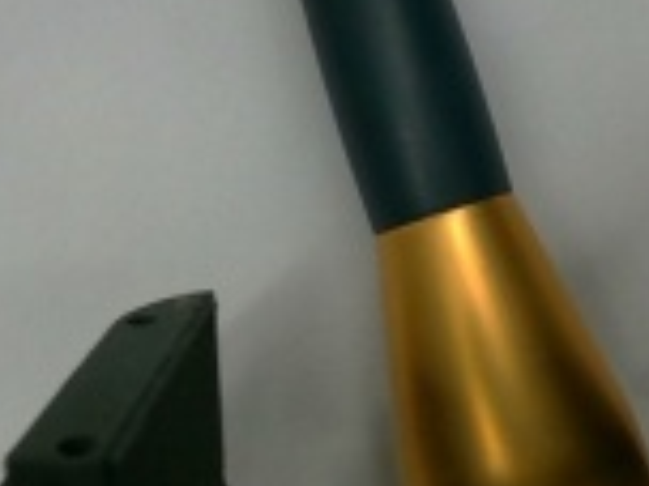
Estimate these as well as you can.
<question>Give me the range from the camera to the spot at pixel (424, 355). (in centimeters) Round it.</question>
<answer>9</answer>
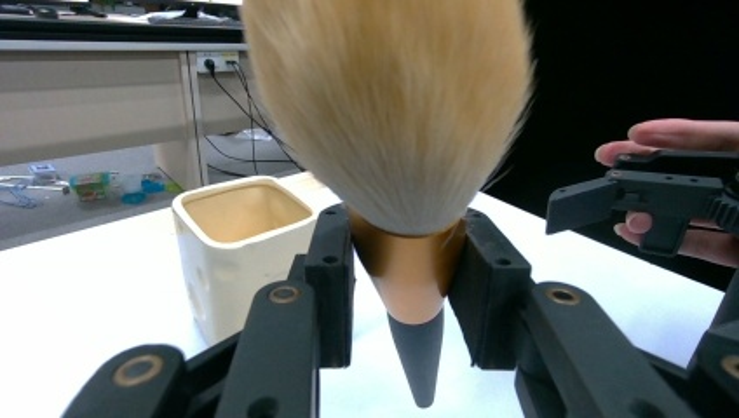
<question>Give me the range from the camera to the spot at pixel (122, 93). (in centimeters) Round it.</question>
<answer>134</answer>
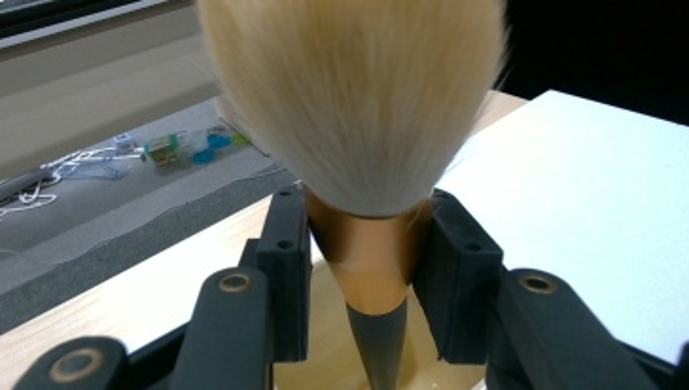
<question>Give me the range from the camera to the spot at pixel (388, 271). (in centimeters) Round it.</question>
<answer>9</answer>
